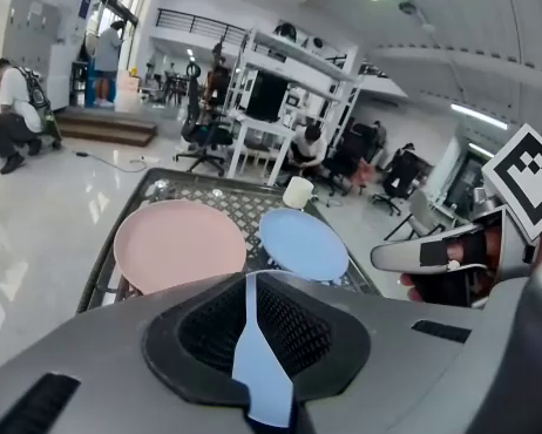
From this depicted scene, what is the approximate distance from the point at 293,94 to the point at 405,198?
2.765 meters

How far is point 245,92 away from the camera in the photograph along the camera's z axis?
1.598 metres

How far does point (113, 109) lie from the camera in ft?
6.267

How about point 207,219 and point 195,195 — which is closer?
point 207,219

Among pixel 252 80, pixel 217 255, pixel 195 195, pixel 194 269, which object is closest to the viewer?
pixel 194 269

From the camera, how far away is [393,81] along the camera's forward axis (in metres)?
3.066

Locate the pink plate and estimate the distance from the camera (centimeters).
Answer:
(178, 246), 33.5 centimeters

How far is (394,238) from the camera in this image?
245.8 cm

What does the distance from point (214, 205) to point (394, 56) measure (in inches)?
154.67

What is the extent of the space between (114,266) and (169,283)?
10.7 centimetres

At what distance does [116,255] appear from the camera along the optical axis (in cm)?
22.7

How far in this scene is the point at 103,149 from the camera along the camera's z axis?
1.451 meters

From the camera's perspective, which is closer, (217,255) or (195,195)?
(217,255)

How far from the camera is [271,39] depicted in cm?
159.0

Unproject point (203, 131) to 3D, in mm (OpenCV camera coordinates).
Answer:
(-707, -891, 1647)

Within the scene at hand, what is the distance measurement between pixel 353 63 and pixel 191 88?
3.017 meters

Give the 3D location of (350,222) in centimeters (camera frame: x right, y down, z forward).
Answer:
(101.5, 8.5, 224.0)

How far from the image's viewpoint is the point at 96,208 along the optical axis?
3.167 ft
